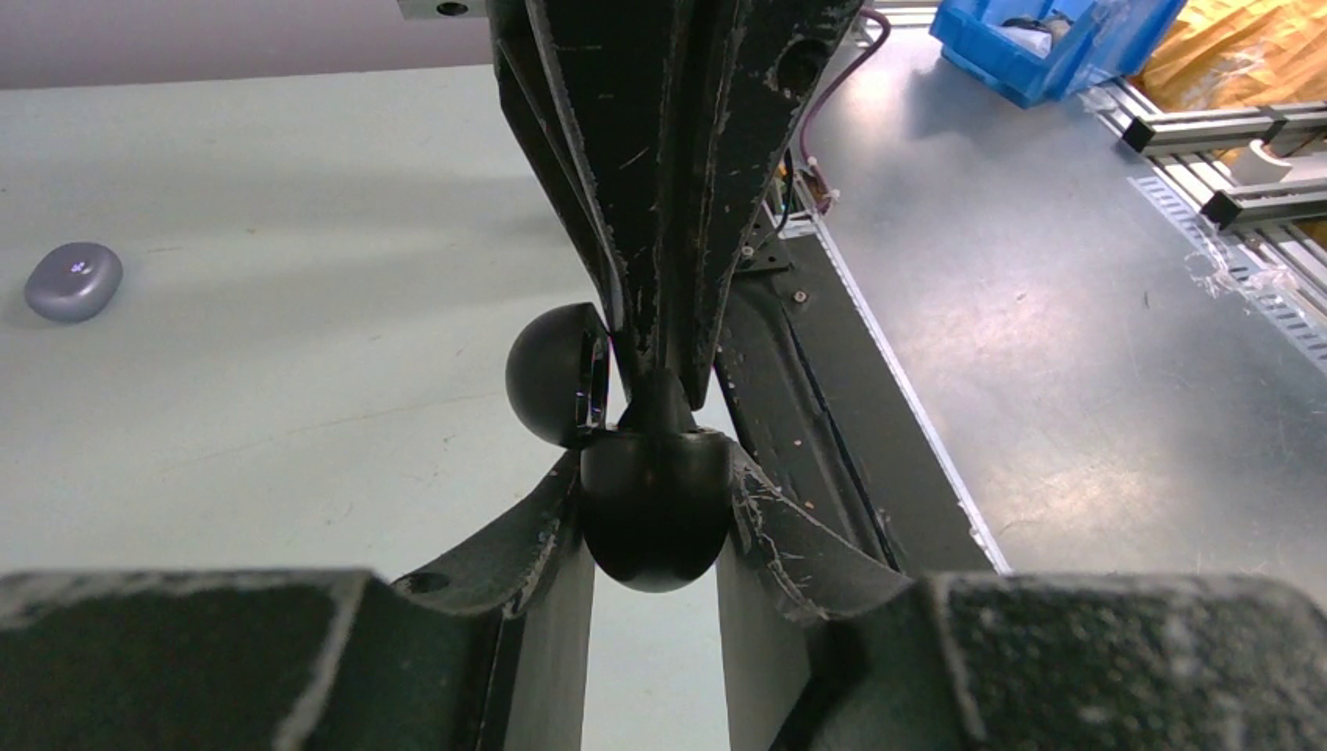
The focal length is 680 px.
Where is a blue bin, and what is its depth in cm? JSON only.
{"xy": [1118, 32], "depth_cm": 68.9}
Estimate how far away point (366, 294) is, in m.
0.50
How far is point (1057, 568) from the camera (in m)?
0.40
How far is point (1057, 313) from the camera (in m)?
0.53
